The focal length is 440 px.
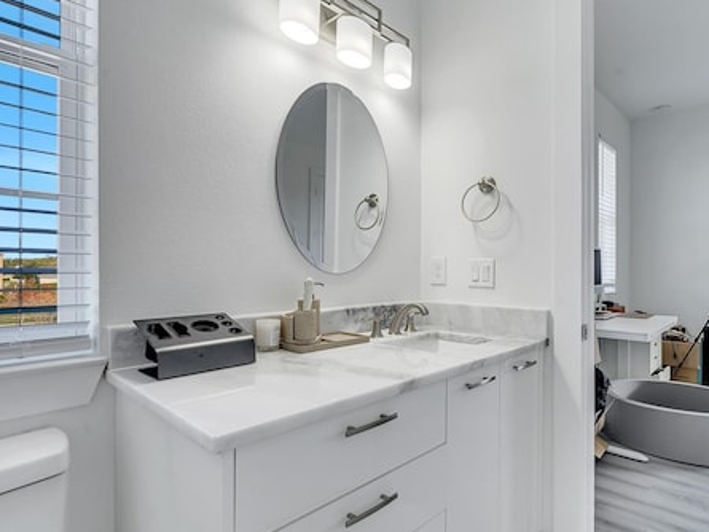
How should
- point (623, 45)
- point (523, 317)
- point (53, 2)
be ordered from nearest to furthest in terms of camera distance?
point (53, 2) < point (523, 317) < point (623, 45)

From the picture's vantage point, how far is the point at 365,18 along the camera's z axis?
5.70ft

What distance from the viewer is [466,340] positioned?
1.77 metres

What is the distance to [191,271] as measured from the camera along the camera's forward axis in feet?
4.14

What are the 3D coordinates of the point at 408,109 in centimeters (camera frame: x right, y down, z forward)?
(25, -71, 199)

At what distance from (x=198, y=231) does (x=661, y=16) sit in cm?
317

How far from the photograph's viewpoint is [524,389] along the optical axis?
61.1 inches

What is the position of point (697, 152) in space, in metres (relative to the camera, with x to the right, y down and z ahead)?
(3.41, -1.14, 4.40)

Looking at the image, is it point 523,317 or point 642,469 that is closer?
point 523,317

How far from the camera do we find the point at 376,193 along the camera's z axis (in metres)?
1.84

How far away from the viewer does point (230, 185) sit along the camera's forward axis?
1.35m

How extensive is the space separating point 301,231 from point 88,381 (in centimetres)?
78

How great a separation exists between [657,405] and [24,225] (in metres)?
3.63

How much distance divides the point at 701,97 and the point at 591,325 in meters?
3.88

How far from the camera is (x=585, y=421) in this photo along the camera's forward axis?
1.60m

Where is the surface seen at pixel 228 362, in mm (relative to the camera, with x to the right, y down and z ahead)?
(-330, 253, 1164)

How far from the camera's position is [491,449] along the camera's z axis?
4.55 ft

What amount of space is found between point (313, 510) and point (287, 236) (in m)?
0.88

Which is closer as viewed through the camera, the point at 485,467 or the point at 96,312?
the point at 96,312

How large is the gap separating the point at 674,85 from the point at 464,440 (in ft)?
13.5

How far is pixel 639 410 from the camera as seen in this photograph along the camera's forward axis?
271 centimetres

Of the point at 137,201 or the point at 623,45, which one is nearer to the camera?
the point at 137,201

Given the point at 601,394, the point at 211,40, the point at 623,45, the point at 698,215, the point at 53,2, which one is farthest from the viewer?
the point at 698,215
